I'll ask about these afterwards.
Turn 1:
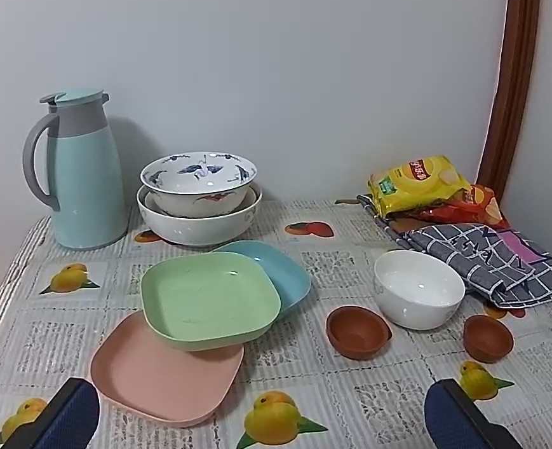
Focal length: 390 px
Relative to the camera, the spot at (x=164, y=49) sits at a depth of 581 mm.
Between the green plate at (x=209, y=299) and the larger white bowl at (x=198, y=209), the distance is 157 mm.
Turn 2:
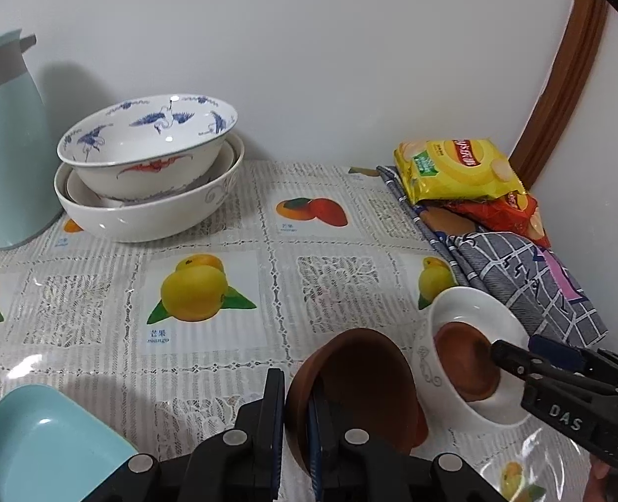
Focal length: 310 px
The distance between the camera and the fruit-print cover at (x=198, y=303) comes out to 227 mm.
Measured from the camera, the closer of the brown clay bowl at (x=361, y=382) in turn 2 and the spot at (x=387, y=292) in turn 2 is the brown clay bowl at (x=361, y=382) in turn 2.
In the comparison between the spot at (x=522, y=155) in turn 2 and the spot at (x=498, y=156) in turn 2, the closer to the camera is the spot at (x=498, y=156) in turn 2.
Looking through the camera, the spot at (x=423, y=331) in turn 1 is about 455 mm away.
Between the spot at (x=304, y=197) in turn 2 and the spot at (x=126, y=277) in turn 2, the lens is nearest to the spot at (x=126, y=277) in turn 2.
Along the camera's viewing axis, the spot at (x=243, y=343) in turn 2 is 212 mm out.
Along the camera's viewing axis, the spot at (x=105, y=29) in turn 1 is 536 mm out.
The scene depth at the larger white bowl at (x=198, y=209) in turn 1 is 537 mm.
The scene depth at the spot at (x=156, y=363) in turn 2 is 185 mm.
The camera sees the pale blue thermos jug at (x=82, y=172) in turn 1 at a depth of 505 mm.
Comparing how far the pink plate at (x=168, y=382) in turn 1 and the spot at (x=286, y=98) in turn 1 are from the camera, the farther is the spot at (x=286, y=98) in turn 1.
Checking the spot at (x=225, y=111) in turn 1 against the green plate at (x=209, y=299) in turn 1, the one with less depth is the green plate at (x=209, y=299) in turn 1.
